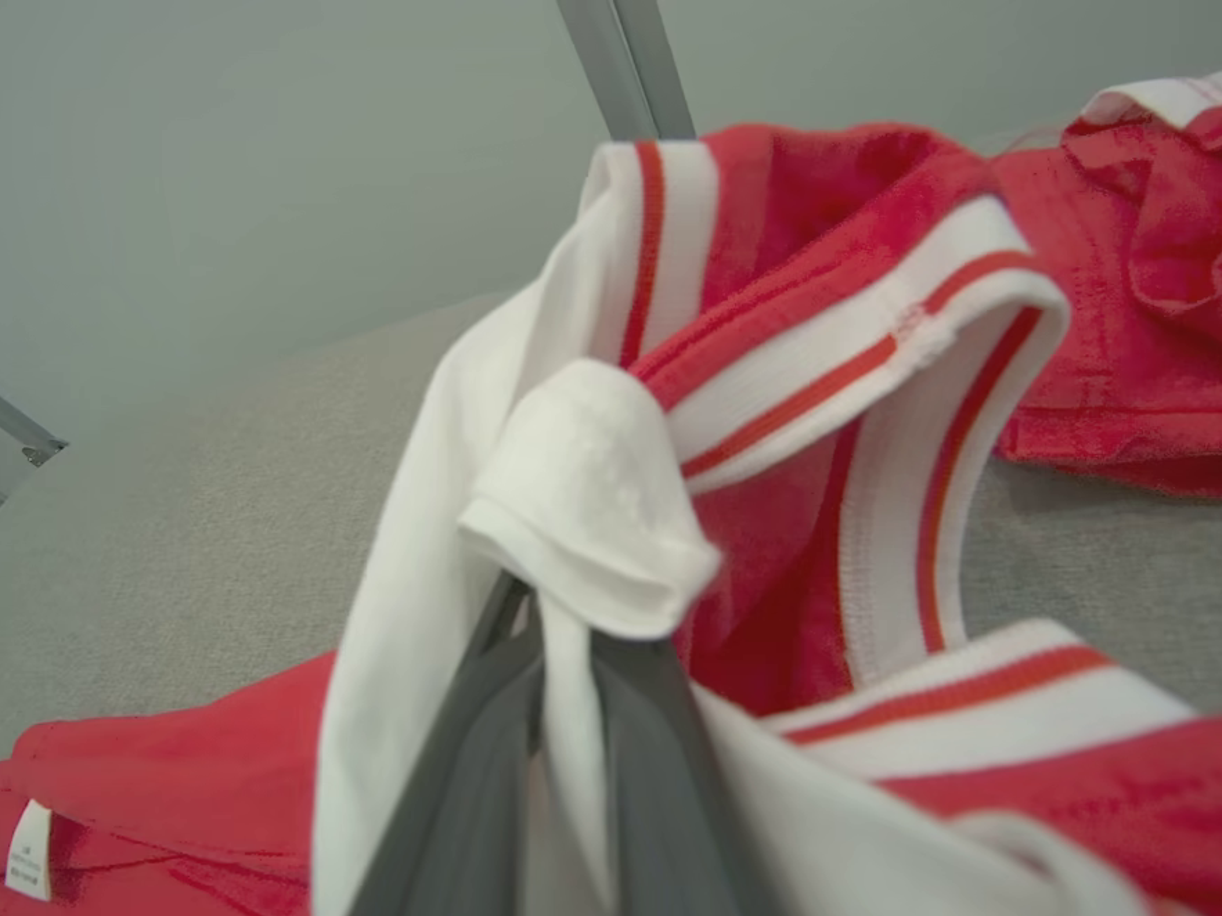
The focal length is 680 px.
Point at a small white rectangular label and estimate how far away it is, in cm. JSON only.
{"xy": [29, 869], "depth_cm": 23.7}
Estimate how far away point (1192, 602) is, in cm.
14.1
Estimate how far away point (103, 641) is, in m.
0.351
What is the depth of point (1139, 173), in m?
0.160
